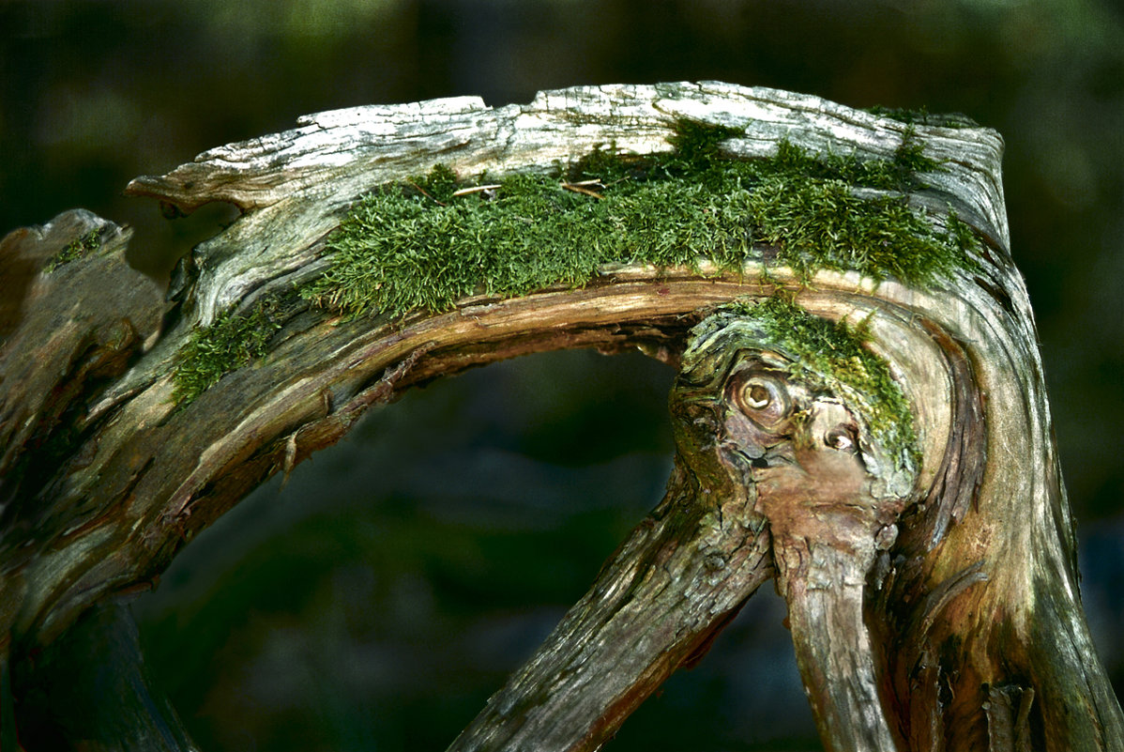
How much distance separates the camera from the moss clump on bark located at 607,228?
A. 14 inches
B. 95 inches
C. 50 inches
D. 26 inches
A
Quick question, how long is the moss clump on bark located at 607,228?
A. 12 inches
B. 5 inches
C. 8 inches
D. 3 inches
A
